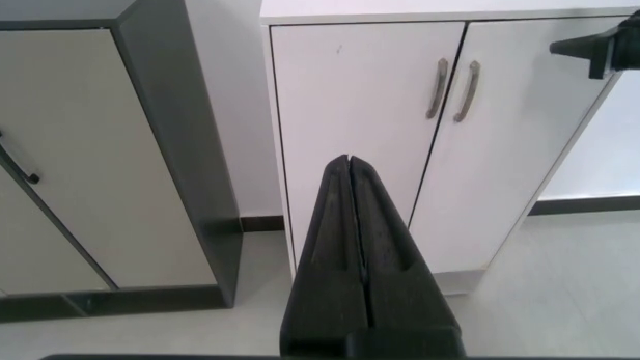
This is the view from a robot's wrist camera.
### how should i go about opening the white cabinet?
grip one of the curved metal handles and pull the door gently towards you.

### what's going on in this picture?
a black gripper is in front of a white two-door cabinet, with a grey cabinet with pale doors off to the left on a light floor.

### How much depth separates the cabinet at (365, 105) from the spot at pixel (132, 255)? Use centimeters. Format: JSON
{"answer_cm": 24.1}

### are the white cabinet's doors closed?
yes, both are shut

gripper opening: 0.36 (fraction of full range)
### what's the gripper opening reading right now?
the gripper opening reads 0.36 of its full range.

